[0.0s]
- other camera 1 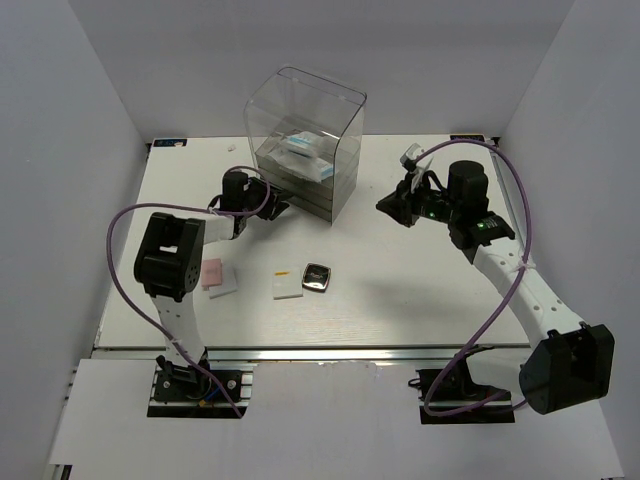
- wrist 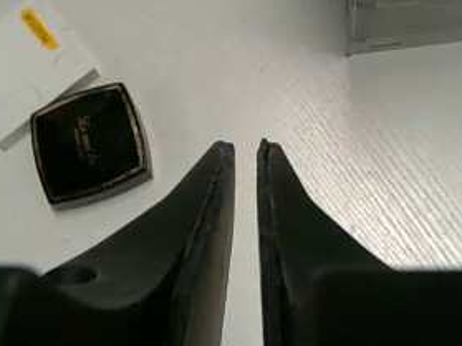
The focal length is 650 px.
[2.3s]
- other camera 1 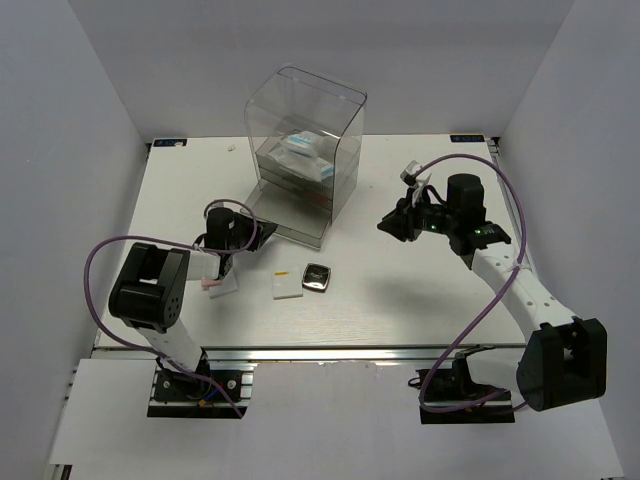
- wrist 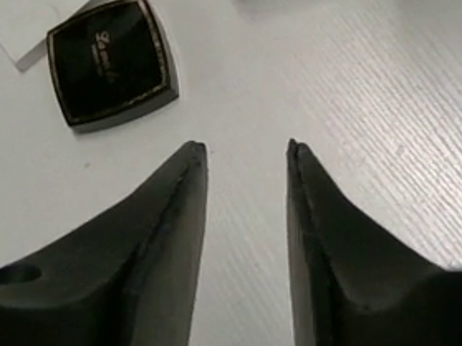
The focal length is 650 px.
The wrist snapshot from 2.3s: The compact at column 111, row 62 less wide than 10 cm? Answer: yes
